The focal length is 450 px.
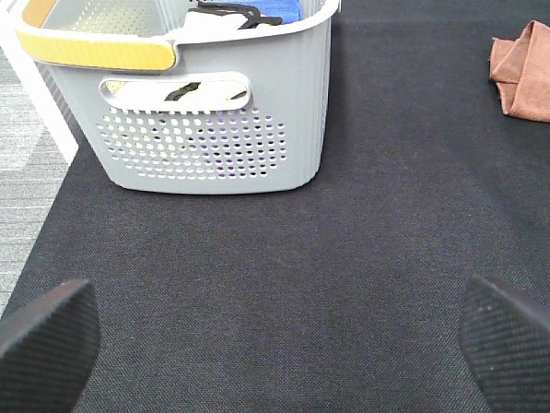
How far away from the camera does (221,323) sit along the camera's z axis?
0.359 metres

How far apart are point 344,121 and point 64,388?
0.425 metres

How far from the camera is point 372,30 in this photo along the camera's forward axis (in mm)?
594

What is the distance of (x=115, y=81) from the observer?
14.20 inches

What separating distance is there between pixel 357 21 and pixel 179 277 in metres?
0.427

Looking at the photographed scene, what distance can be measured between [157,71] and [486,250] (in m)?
0.296

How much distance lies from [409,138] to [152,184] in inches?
10.28

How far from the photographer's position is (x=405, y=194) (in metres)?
0.423

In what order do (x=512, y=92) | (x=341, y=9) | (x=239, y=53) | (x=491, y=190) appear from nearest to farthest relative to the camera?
1. (x=239, y=53)
2. (x=491, y=190)
3. (x=512, y=92)
4. (x=341, y=9)

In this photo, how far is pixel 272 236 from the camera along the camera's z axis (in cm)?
40.4

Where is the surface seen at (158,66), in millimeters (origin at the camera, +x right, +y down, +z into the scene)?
(-77, -93, 301)

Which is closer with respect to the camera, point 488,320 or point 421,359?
point 488,320

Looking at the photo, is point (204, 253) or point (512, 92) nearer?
point (204, 253)

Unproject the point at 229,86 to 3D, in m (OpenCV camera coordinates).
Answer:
(-0.042, -0.113, 0.424)

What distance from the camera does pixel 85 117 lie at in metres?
0.366

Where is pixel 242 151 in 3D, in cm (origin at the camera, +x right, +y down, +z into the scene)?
(-2.7, -4.6, 38.2)

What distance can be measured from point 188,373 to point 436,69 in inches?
16.92

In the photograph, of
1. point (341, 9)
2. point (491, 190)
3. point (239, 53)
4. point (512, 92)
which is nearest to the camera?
point (239, 53)

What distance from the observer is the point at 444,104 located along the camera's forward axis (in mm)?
496

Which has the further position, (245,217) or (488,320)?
(245,217)

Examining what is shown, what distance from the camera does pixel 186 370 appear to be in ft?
1.114

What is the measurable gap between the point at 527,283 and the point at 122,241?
1.115ft

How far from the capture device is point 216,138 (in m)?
0.369
